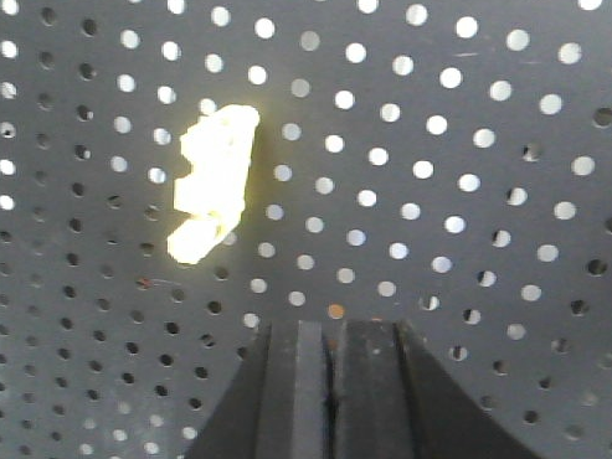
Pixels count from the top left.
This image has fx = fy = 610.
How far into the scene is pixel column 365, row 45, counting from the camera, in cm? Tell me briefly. The camera is separated from pixel column 365, row 45 by 20.1 cm.
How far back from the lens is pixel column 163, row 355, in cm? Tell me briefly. Seen from the camera, pixel column 163, row 355 lies at a depth of 27.4 cm.
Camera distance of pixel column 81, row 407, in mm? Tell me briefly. In camera coordinates, pixel column 81, row 407 has a depth of 299 mm.
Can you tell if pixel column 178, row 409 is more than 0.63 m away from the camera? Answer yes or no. no
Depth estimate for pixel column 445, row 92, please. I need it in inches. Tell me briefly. The distance between the lens and pixel column 445, row 92 is 7.8 in.
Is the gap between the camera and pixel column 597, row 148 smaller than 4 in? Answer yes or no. no
